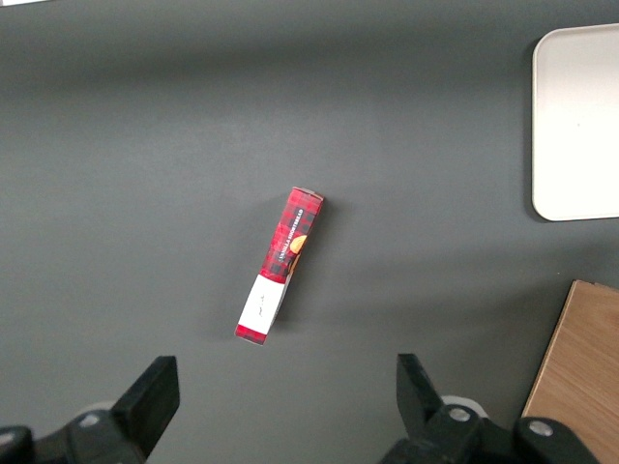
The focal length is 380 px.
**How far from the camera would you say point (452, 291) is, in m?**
It's about 0.555 m away.

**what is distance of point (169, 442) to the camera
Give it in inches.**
The depth is 24.6 in.

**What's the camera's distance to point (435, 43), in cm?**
51.0 cm or so.

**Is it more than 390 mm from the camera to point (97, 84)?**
Yes.

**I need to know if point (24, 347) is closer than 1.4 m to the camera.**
Yes.

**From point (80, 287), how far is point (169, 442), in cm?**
It's about 29.6 cm.

